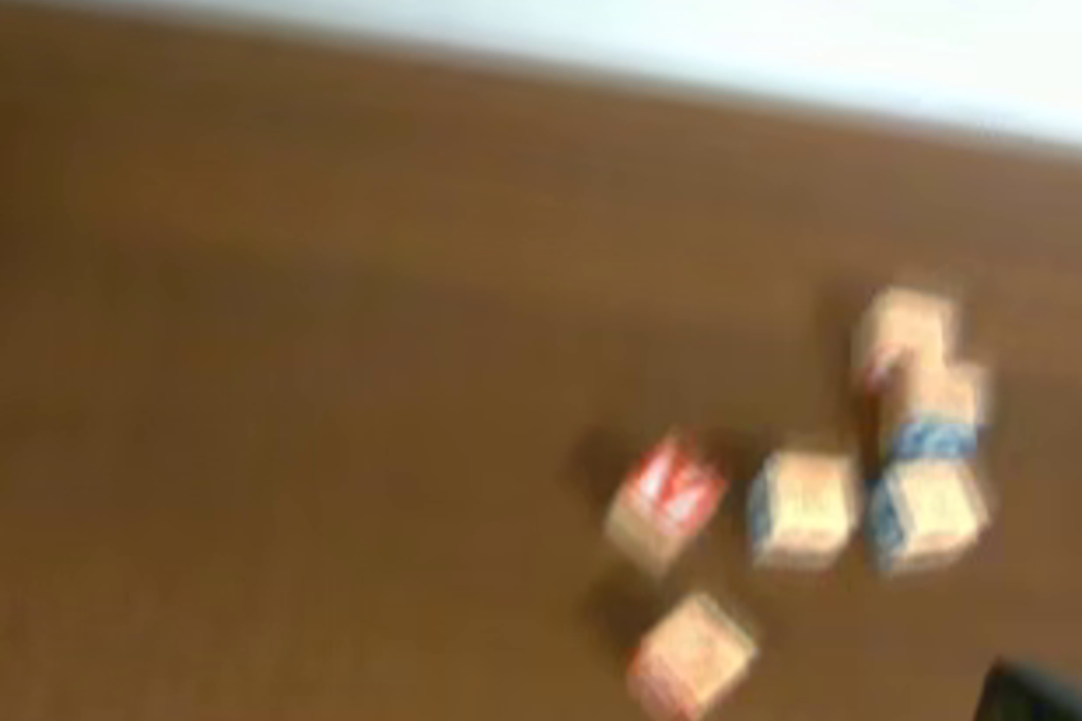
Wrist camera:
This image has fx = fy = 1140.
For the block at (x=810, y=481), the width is 0.04 m.
